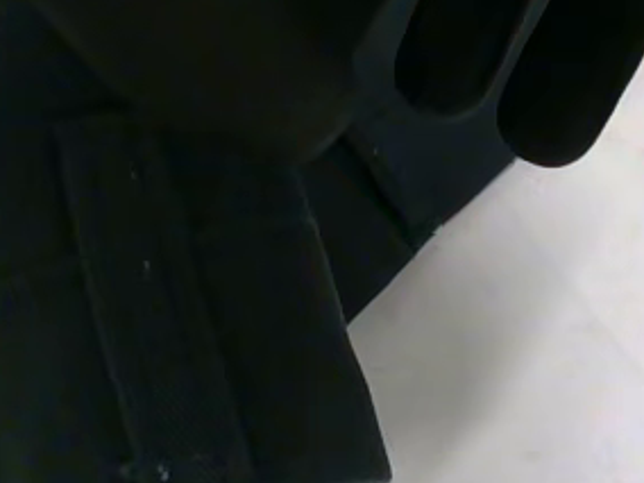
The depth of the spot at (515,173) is 10.3 inches.
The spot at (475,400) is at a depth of 8.8 inches.
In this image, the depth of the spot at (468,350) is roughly 9.1 inches.
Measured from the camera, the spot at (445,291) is 9.3 inches away.
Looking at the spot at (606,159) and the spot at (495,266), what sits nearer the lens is the spot at (495,266).
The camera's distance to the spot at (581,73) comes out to 5.1 inches.
